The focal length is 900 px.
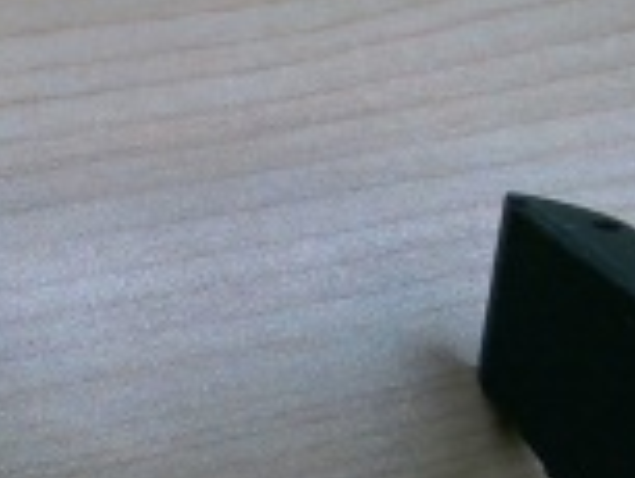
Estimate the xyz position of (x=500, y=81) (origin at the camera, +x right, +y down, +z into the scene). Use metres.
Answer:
(0.026, -0.023, 0.141)

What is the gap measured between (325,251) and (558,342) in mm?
40

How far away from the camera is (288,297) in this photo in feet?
0.390

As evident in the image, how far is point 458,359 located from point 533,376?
0.092ft

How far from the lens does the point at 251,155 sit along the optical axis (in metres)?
0.127

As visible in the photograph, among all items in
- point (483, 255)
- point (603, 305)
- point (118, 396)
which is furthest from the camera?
point (483, 255)

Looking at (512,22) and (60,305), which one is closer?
(60,305)

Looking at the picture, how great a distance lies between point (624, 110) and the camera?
144 mm

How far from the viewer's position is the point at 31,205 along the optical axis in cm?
11.6

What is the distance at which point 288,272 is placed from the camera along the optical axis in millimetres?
121

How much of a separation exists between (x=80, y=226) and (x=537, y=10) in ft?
0.261

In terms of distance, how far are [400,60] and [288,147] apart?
0.94 inches

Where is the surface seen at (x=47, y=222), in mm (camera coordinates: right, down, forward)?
(-36, -2, 116)

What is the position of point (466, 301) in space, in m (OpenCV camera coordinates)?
(0.018, 0.008, 0.125)

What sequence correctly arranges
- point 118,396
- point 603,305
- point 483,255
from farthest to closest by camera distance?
point 483,255
point 118,396
point 603,305

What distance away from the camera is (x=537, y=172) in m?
0.136

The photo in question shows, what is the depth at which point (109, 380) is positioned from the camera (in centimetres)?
10.9

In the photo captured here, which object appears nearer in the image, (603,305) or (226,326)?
(603,305)

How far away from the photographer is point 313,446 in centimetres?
11.1

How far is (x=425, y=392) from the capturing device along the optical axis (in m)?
0.118
